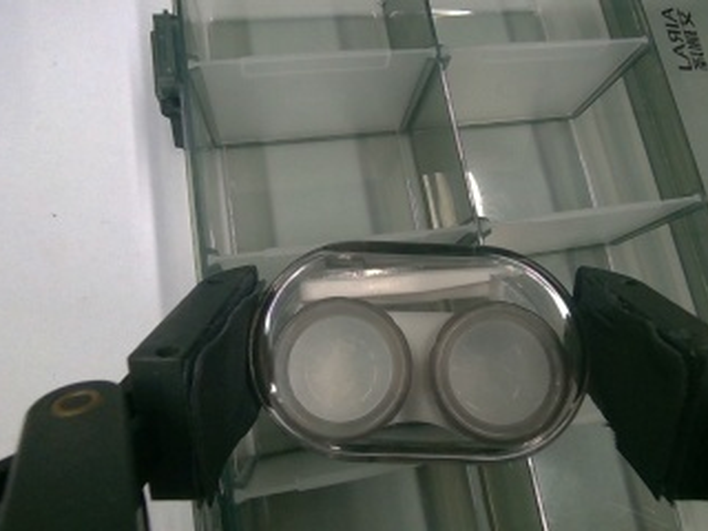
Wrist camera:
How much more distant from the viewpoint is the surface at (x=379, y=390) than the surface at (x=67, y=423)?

approx. 21 mm

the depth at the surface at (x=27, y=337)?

approx. 136 mm

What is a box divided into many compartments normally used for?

Sorting and storing small items.

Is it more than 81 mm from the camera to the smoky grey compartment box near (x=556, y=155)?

yes

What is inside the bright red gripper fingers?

The fingers are black, not red; they hold a clear oval case.

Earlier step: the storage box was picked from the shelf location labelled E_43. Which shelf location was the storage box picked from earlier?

Shelf location E_43.

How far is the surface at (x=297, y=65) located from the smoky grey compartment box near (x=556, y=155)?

approx. 98 mm

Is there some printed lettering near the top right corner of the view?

Yes, there is dark lettering near the top right corner.

